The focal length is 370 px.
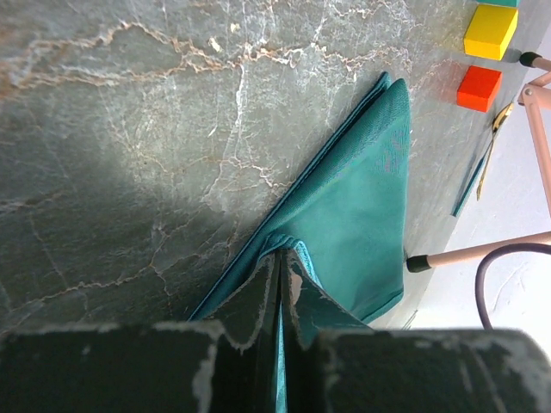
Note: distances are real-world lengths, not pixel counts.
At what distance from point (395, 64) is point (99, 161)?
0.500 ft

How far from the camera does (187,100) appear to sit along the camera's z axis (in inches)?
3.53

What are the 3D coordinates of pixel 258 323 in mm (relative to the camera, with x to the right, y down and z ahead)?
(-3, 24, 77)

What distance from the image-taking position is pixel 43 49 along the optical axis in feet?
0.203

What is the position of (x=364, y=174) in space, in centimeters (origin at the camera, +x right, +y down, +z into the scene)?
(4.4, -1.6, 18.3)

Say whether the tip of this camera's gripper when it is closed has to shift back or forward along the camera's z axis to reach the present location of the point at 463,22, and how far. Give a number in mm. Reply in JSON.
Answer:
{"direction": "forward", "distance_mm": 90}

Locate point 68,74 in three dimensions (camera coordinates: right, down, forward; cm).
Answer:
(-3.7, -2.4, 6.7)

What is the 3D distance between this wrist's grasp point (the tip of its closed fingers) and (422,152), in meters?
0.192

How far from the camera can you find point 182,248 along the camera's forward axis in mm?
110

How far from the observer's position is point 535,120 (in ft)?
1.166

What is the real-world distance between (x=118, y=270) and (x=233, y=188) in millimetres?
42

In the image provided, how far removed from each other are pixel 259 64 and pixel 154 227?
0.053m

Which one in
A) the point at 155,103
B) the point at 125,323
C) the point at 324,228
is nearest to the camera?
the point at 155,103

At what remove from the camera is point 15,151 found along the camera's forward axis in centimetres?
6.5

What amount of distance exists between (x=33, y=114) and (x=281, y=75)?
7.0 centimetres

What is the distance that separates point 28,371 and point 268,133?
0.099 metres

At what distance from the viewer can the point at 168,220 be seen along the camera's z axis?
10.1 centimetres

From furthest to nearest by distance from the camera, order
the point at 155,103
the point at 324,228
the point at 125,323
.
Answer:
the point at 324,228
the point at 125,323
the point at 155,103

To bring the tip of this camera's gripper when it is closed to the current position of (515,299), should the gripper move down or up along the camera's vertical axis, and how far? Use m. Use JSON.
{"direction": "down", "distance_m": 0.173}

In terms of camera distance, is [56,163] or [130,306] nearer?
[56,163]

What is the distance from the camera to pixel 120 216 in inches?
3.47

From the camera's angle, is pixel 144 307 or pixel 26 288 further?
pixel 144 307

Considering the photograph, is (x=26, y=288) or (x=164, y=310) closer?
(x=26, y=288)

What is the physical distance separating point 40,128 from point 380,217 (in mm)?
185

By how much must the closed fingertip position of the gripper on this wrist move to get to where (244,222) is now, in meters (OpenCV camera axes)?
(-0.012, -0.014, -0.019)

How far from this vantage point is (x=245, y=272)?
5.48 inches

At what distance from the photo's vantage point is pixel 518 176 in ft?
2.389
